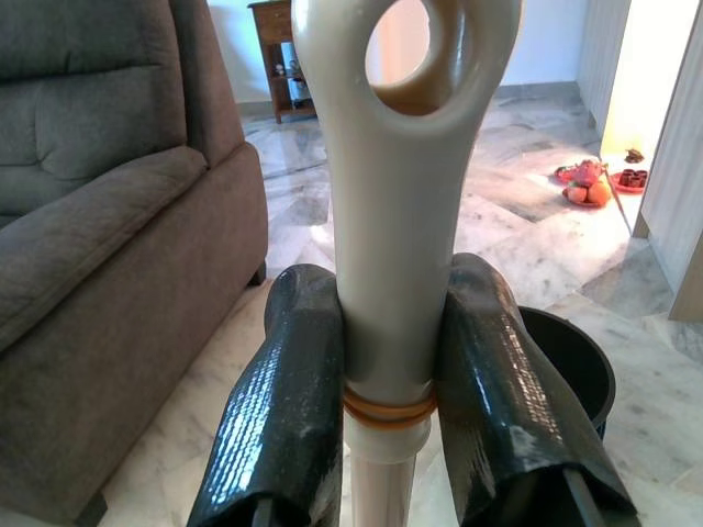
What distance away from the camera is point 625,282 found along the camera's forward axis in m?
1.241

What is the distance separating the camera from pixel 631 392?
95.6cm

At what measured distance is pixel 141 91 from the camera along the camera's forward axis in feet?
3.036

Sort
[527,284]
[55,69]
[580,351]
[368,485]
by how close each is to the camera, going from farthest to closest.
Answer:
[527,284] → [55,69] → [580,351] → [368,485]

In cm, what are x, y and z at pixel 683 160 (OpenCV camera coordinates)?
(80.1, -24.5, 110.0)

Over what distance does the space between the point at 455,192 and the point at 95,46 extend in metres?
1.069

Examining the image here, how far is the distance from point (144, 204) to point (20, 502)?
58.3 centimetres

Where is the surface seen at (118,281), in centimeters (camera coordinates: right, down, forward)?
(-45.1, 3.9, 84.2)

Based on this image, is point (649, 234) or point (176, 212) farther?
point (649, 234)

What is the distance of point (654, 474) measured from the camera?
819 millimetres

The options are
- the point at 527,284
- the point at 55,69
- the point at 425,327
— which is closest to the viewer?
the point at 425,327

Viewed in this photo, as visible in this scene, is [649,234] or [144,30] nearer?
[144,30]

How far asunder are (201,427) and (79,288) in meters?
0.429

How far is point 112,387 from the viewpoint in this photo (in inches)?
33.08

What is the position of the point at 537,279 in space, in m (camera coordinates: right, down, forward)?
(0.523, 0.054, 1.300)

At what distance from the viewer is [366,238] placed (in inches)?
2.81

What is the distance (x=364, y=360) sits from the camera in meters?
0.084

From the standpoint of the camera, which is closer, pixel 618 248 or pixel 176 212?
pixel 176 212

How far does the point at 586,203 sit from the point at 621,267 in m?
0.376

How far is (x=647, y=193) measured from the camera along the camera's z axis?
4.359 ft

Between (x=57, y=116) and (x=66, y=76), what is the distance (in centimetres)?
8.8

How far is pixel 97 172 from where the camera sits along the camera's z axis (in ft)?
3.189

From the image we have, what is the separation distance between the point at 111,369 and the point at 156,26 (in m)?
0.689
